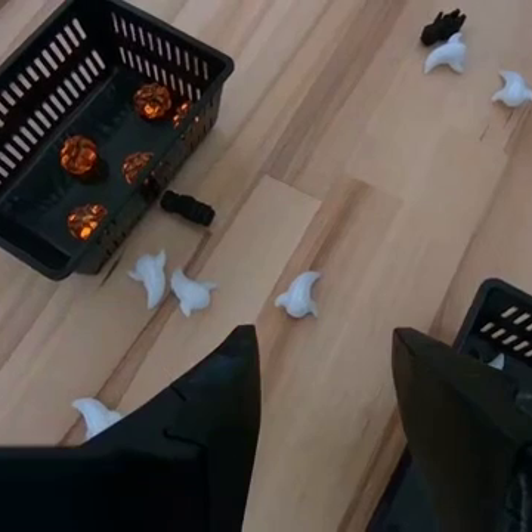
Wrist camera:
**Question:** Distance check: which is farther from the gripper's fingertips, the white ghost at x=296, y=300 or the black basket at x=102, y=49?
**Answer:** The black basket.

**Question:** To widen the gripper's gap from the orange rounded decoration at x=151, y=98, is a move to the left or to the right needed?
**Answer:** Right.

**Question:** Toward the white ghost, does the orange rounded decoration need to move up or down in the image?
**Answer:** Down.

